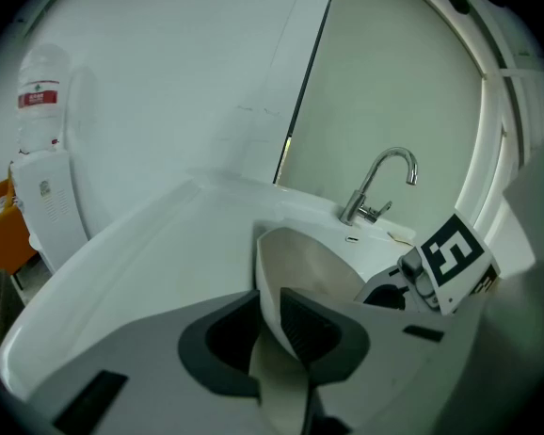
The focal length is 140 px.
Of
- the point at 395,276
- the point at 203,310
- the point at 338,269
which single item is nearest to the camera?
the point at 203,310

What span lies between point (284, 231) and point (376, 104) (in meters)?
0.695

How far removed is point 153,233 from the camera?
0.181 metres

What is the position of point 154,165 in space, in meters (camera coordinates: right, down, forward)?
(-0.377, -0.169, 0.366)

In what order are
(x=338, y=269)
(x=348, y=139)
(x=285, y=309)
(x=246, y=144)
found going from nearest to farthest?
(x=285, y=309) < (x=338, y=269) < (x=246, y=144) < (x=348, y=139)

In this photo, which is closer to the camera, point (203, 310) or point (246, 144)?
point (203, 310)

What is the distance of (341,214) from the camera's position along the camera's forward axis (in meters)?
0.445

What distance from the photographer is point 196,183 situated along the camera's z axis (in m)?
0.365

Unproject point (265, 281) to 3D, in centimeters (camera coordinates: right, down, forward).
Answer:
(-0.7, 6.9, 14.5)

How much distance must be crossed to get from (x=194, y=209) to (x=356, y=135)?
657 mm

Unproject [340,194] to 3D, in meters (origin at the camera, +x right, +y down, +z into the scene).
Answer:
(0.311, -0.106, 0.609)

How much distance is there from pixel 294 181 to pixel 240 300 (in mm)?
544

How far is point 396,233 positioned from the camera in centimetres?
51.2

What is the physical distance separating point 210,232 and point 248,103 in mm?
345

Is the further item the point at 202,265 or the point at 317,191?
the point at 317,191

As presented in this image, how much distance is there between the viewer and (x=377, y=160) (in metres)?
0.331

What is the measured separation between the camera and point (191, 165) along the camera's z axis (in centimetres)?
37.7

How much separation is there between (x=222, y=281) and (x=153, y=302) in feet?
0.273

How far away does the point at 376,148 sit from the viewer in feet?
1.722

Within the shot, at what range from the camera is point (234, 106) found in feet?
1.052

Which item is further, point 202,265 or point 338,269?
point 338,269

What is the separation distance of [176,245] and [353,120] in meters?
0.715

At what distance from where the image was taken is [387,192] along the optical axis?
24.29 inches
